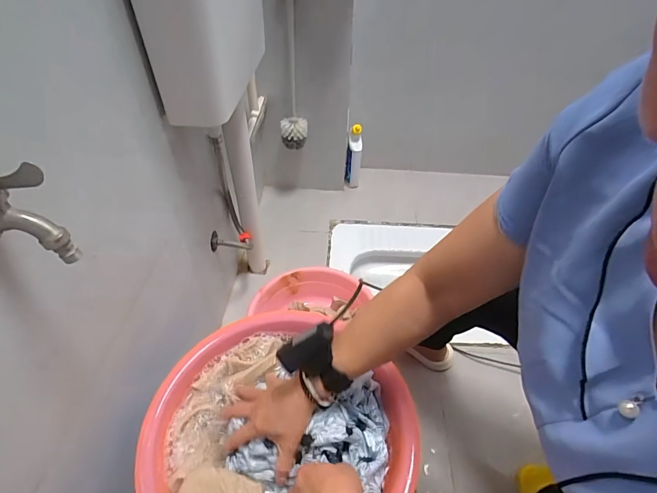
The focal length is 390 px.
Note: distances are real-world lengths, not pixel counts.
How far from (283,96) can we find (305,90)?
72 mm

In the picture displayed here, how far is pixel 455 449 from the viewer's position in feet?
2.600

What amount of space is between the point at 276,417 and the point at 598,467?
331 millimetres

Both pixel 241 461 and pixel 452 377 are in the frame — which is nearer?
pixel 241 461

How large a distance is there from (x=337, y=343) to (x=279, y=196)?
2.891ft

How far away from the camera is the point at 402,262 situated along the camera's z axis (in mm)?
1190

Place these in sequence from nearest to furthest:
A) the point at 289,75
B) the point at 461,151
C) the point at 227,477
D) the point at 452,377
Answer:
the point at 227,477, the point at 452,377, the point at 289,75, the point at 461,151

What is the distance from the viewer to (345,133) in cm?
139.1

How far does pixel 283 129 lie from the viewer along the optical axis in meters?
1.123

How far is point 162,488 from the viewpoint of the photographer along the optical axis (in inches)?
18.18

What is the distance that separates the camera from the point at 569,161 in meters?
0.256

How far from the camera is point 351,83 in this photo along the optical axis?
4.018 ft

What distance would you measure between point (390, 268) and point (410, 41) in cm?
74.3

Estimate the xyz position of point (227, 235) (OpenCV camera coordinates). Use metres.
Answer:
(-0.252, -0.027, 0.960)

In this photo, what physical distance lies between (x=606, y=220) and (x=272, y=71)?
1.009m

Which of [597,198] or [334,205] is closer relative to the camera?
[597,198]

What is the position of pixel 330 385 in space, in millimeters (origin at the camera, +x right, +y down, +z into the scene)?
(3, 160, 443)

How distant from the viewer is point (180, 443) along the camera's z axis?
499mm

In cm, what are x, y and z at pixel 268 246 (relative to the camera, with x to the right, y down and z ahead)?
(-17.4, 0.0, 112.5)

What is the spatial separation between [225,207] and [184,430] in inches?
20.93

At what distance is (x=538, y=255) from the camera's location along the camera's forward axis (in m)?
0.294

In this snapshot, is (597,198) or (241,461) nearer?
(597,198)

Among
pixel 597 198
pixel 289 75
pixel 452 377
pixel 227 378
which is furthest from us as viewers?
pixel 289 75
